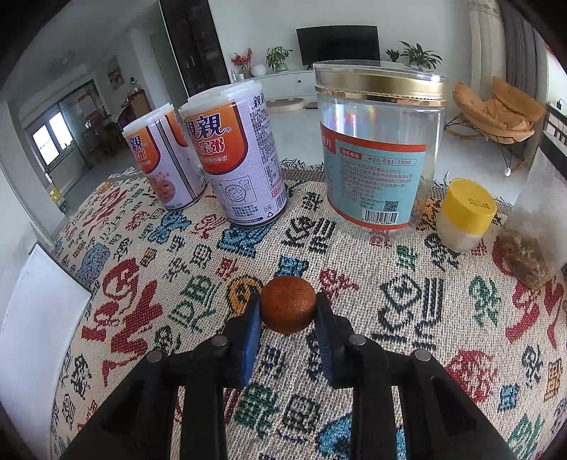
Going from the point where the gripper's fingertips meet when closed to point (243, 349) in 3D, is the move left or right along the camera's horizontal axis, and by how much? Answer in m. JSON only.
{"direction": "left", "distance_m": 0.018}

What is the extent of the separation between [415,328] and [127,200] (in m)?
0.407

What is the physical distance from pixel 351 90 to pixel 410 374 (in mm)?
126

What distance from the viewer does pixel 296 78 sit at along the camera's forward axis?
6.081 feet

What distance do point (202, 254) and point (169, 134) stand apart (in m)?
0.122

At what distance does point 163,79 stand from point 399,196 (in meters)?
4.582

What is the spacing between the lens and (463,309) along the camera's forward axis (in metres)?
0.106

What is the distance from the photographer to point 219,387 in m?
0.058

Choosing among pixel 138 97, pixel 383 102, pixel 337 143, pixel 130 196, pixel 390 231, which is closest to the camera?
pixel 383 102

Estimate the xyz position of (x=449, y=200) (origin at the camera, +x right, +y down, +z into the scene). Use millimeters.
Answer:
(120, -31, 125)

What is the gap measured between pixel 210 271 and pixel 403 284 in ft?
0.468

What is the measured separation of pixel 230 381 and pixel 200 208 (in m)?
0.192

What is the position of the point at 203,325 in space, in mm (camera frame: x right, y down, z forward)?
(-57, 57, 136)

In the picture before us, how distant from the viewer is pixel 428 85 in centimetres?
6.8

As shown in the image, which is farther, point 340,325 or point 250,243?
point 250,243

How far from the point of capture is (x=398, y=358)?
0.071m

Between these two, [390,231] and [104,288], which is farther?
[104,288]

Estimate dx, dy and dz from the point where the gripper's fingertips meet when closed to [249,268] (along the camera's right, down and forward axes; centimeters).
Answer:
(-2.9, -1.8, 3.1)

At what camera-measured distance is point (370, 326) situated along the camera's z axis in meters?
0.117

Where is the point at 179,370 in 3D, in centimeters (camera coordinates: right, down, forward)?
(-4.1, 4.8, 6.5)

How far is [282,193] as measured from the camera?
16.9cm

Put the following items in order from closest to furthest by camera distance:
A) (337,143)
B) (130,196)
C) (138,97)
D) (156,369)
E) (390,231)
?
(156,369)
(337,143)
(390,231)
(130,196)
(138,97)

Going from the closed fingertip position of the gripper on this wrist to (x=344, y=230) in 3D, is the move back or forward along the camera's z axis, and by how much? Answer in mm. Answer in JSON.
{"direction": "forward", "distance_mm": 36}

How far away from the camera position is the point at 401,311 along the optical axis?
4.66 inches

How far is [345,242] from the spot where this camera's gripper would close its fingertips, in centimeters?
6.4

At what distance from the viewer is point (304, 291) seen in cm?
11.1
